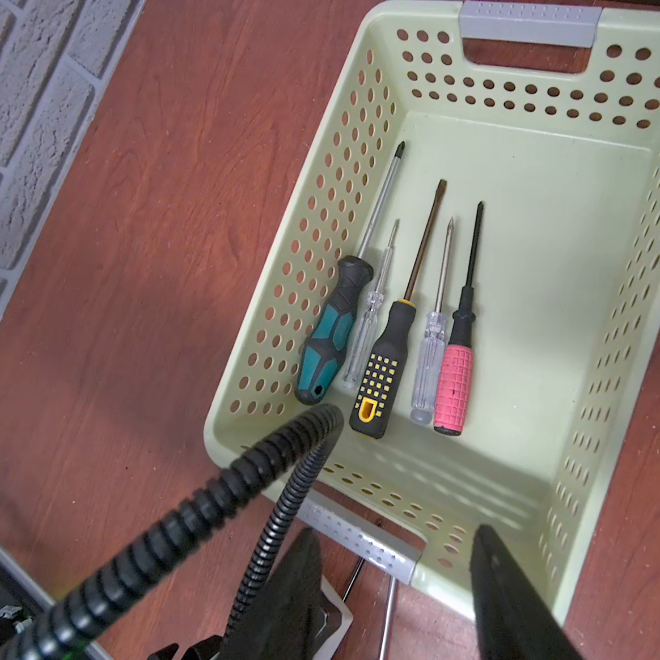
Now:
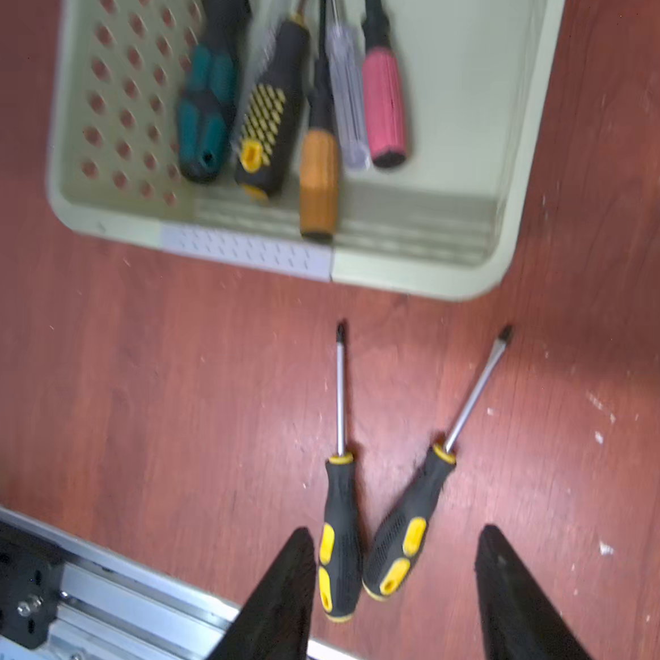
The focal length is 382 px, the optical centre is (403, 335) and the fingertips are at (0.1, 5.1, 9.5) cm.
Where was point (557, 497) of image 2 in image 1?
out of view
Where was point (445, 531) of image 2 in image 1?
out of view
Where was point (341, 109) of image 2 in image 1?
[423, 377]
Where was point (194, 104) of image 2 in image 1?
[318, 351]
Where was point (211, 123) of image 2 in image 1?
[327, 366]
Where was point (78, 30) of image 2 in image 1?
[261, 296]
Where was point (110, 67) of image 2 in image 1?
[268, 331]
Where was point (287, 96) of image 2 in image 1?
[398, 365]
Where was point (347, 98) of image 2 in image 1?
[429, 369]
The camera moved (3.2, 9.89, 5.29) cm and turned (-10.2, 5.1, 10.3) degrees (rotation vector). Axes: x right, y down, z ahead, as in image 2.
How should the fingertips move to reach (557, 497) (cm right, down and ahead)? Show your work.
Same point in image 1: out of view, so can't triangulate
Depth by eye ≈ 20.9 cm
Right of the camera ≈ 8.5 cm
Down from the camera ≈ 8.3 cm
Offset = (right, down, depth) - fingertips = (8.5, 8.3, 20.9) - (0.1, 5.1, 9.5) = (8.4, 3.2, 11.4) cm
Between the fingers? no
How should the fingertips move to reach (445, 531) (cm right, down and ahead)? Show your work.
Same point in image 1: out of view, so can't triangulate
Depth by eye ≈ 22.2 cm
Right of the camera ≈ 2.4 cm
Down from the camera ≈ 10.6 cm
Offset = (right, down, depth) - fingertips = (2.4, 10.6, 22.2) - (0.1, 5.1, 9.5) = (2.3, 5.5, 12.7) cm
Between the fingers? no
